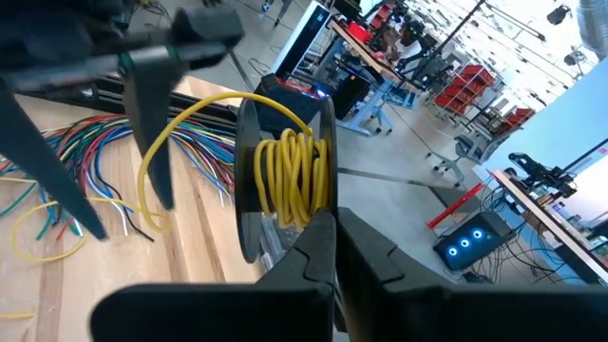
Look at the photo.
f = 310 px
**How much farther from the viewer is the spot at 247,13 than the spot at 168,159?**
408.0 cm

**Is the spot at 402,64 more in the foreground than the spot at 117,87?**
no

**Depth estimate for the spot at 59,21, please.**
13.3 cm

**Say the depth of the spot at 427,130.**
476.1 cm

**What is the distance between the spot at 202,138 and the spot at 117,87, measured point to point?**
14.8 cm

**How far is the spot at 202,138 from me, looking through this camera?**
50.9 cm

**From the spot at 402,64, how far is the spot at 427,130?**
193.5 cm

